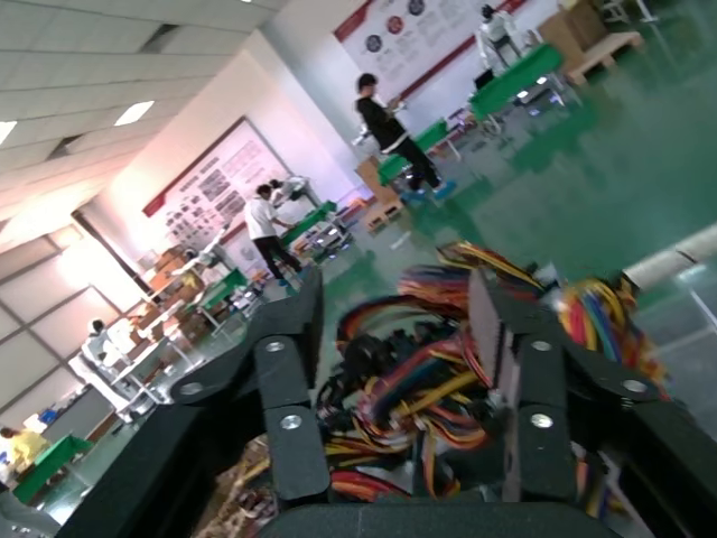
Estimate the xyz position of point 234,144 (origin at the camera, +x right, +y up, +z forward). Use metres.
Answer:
(-1.910, 1.927, 7.589)

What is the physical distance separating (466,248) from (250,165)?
7584 mm

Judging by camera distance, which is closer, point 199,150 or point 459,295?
point 459,295

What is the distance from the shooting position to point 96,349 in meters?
6.26

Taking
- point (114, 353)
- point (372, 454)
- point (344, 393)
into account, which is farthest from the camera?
point (114, 353)

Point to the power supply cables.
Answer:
[415,386]

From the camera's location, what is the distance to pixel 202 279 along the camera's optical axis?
25.543ft

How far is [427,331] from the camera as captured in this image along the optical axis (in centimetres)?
42.2

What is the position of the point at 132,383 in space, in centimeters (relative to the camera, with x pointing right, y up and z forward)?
(-290.6, -148.0, 629.6)

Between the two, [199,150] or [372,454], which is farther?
[199,150]

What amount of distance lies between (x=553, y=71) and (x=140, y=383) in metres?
6.38

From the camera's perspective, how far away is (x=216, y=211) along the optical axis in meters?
7.85

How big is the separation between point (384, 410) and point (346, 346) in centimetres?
9.9

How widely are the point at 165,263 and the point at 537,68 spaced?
243.81 inches

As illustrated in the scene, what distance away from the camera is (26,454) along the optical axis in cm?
539.4

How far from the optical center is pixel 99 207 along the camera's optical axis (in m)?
7.84

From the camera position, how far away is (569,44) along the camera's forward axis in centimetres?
556.7

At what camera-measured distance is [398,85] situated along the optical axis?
7024 millimetres
